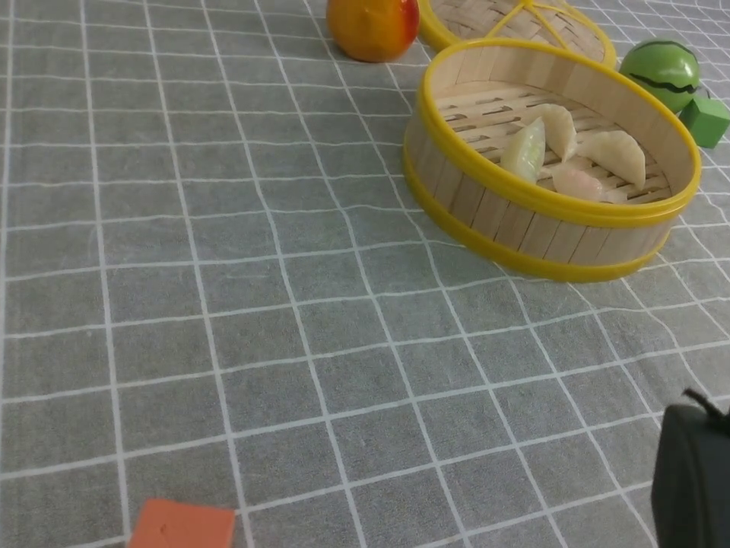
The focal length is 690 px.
the whitish dumpling at (612, 149) depth from viewpoint (centimeters) = 54.4
the whitish dumpling at (612, 149) width, estimated (centimeters) = 3.1
length estimate for the whitish dumpling at (612, 149) (centimeters) = 5.0
